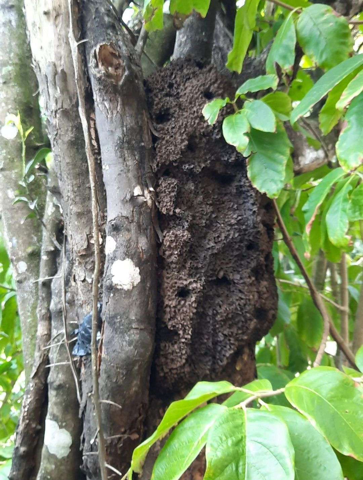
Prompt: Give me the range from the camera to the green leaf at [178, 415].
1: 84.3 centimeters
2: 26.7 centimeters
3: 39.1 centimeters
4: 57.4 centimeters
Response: 3

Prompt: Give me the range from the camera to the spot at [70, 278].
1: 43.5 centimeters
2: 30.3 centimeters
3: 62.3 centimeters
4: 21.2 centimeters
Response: 3

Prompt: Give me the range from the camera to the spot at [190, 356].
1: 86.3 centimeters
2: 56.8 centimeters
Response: 2

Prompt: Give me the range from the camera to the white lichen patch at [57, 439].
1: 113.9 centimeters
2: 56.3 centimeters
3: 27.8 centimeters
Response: 2

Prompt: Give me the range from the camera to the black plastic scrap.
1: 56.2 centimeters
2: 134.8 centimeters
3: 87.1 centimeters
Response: 1

